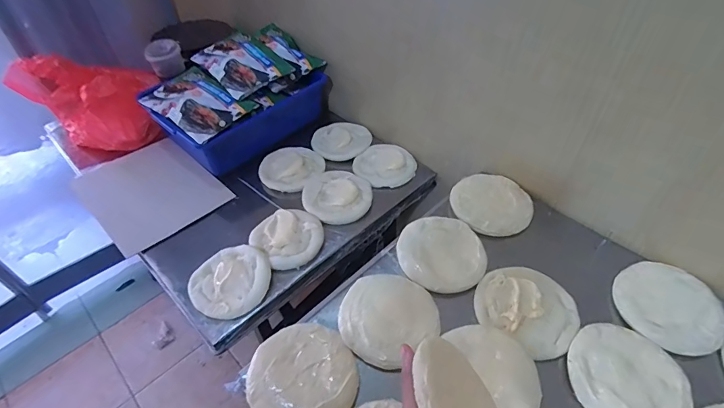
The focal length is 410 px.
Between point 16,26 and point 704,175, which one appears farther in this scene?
point 16,26

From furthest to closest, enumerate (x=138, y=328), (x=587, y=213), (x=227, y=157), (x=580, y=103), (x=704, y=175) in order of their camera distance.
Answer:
1. (x=138, y=328)
2. (x=227, y=157)
3. (x=587, y=213)
4. (x=580, y=103)
5. (x=704, y=175)

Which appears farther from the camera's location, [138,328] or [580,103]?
[138,328]

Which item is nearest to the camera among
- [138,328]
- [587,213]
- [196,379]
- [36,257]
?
[587,213]

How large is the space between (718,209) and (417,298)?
443 millimetres

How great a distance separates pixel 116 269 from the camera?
1.657m

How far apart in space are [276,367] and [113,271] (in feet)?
4.624

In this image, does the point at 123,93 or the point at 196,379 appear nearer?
the point at 123,93

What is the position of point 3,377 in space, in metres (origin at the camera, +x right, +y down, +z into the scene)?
(-1.336, 0.646, 1.523)

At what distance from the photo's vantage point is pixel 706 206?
0.587 meters

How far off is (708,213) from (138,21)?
142.9cm

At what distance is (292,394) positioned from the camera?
0.540 meters

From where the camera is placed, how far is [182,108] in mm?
919

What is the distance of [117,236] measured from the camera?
1199 millimetres

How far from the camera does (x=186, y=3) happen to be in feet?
4.207

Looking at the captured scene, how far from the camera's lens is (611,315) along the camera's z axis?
0.644m

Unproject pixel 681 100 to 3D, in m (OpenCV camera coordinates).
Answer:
(0.427, -0.138, 0.547)

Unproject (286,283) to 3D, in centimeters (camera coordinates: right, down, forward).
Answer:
(-14.0, 14.8, 76.0)

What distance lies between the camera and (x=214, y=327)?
2.332ft

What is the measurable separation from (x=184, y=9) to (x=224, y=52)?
429 millimetres

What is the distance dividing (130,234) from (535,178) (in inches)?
43.73

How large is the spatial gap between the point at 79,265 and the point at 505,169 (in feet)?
5.271

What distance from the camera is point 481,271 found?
2.194 feet
